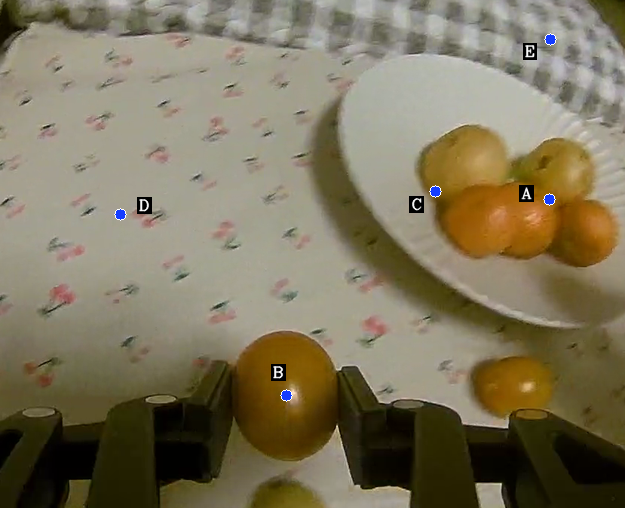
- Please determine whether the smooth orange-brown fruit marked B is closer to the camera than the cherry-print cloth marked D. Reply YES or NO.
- YES
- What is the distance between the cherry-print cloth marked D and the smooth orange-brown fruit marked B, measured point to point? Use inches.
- approximately 7 inches
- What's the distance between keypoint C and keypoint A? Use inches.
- approximately 3 inches
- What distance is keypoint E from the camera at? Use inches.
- approximately 17 inches
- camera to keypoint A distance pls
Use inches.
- approximately 12 inches
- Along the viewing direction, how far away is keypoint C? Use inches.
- approximately 12 inches
